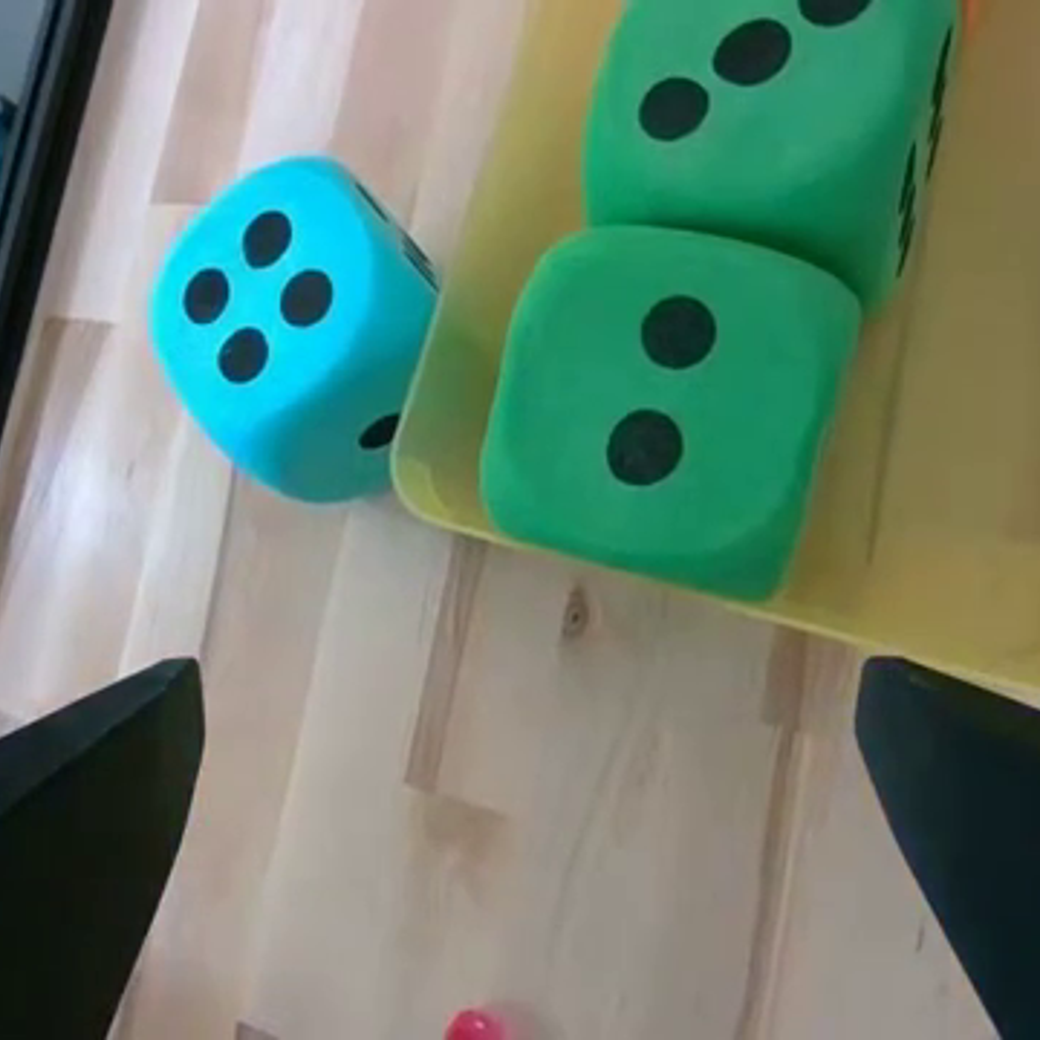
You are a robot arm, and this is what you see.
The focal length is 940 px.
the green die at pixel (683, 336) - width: 7.5cm
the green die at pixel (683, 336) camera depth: 21.2cm
